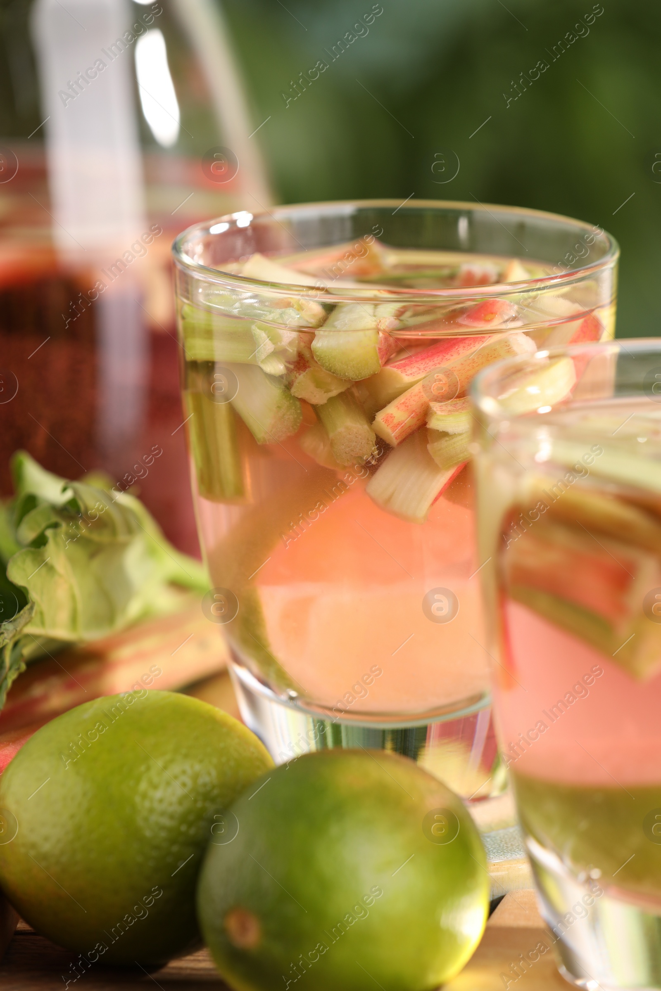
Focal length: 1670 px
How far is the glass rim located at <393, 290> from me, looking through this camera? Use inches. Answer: 11.6 in
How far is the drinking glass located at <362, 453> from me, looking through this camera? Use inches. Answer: 12.0 in
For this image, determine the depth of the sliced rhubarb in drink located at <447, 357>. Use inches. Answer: 11.8 in
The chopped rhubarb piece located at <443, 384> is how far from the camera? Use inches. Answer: 11.8 in
